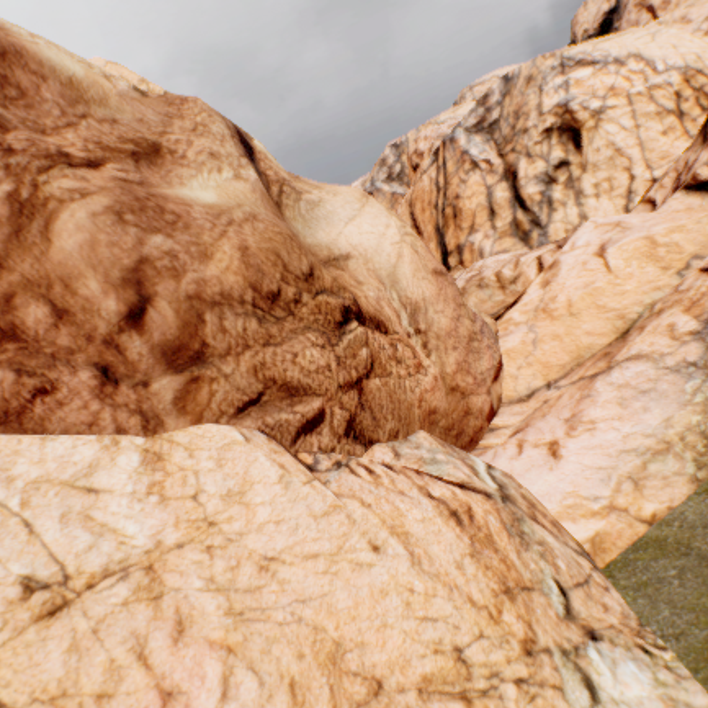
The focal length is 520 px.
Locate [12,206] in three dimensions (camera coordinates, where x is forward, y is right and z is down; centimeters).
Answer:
(718, -462, -201)

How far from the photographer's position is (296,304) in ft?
31.6

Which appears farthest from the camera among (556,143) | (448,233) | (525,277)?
(448,233)

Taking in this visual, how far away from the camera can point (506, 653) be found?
20.4 ft

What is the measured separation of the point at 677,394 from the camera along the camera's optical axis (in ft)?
36.9

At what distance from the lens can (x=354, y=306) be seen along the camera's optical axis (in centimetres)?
1075

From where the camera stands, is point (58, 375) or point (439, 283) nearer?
point (58, 375)

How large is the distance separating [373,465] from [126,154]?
7040mm

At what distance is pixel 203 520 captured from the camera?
675 cm

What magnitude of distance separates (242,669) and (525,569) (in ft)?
14.3

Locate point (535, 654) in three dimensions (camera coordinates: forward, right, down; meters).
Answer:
(6.35, 2.21, 3.64)

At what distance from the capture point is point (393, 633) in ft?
19.9

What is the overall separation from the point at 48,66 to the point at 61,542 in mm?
7942

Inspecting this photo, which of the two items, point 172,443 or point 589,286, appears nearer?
point 172,443

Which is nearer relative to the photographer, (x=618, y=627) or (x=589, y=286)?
(x=618, y=627)

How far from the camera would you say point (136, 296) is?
768cm

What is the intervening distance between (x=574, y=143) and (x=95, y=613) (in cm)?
2866

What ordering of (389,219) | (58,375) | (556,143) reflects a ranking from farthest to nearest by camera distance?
(556,143) → (389,219) → (58,375)

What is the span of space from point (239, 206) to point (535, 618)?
8452mm

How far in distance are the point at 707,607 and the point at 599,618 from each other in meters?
1.58

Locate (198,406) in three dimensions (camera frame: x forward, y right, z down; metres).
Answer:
(8.04, -2.35, 0.78)

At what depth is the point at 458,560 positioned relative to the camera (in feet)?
23.5

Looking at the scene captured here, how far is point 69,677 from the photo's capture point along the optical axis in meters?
4.77
